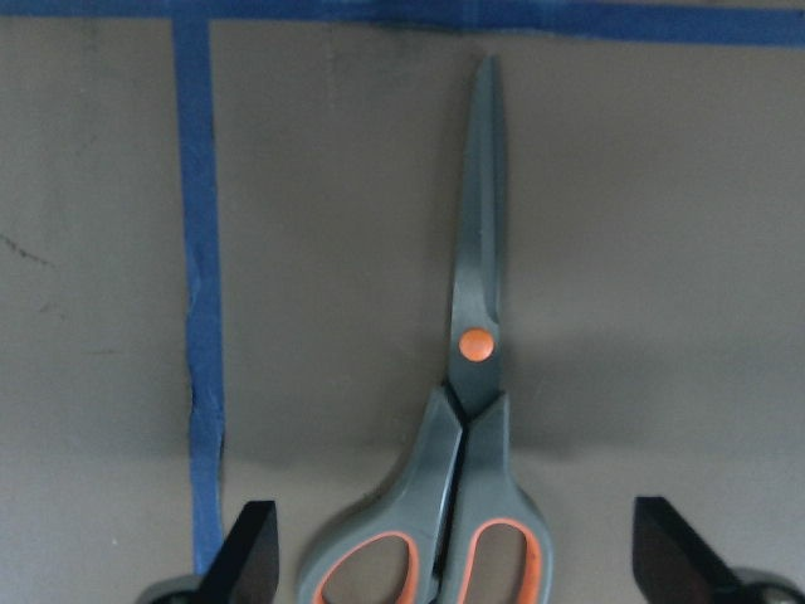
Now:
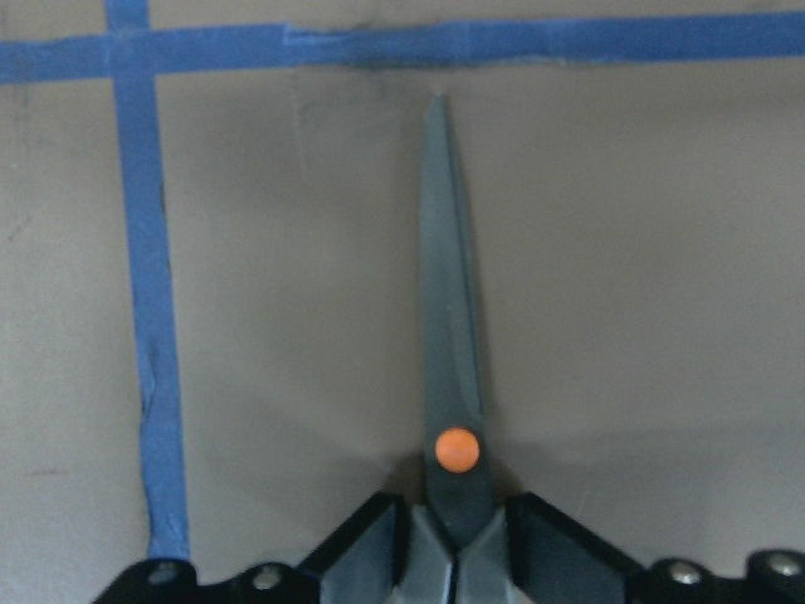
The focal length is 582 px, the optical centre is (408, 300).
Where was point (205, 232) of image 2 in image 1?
[247, 158]
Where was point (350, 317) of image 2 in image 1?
[365, 236]
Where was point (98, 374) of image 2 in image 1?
[152, 272]
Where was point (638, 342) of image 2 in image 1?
[591, 269]
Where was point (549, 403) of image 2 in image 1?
[518, 313]
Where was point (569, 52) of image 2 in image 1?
[557, 27]
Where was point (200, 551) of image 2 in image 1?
[233, 419]
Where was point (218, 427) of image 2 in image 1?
[252, 320]
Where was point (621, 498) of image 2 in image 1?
[568, 390]
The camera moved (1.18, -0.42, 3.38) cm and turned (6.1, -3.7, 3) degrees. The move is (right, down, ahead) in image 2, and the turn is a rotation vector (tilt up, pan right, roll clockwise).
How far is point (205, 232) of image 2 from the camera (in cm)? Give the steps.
In image 1: (247, 158)
Lens distortion: small
With the camera's turn undone = (247, 158) rotated by (-6.1, 3.7, -3) degrees = (284, 231)
Shift in x = 284 - 205 = 79 px
Pixels from centre = 284 - 408 = -124 px
Depth = (focal length · move right - pixels from centre · move ahead) / shift = (582 · 1.18 - (-124) · 3.38) / 79 = (686.76 - (-419.12)) / 79 = 1105.88 / 79 = 14.0 cm
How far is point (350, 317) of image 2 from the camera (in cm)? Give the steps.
In image 1: (365, 236)
Lens distortion: small
With the camera's turn undone = (365, 236) rotated by (-6.1, 3.7, -3) degrees = (401, 300)
Shift in x = 401 - 350 = 51 px
Pixels from centre = 401 - 408 = -7 px
Depth = (focal length · move right - pixels from centre · move ahead) / shift = (582 · 1.18 - (-7) · 3.38) / 51 = (686.76 - (-23.66)) / 51 = 710.42 / 51 = 13.9 cm
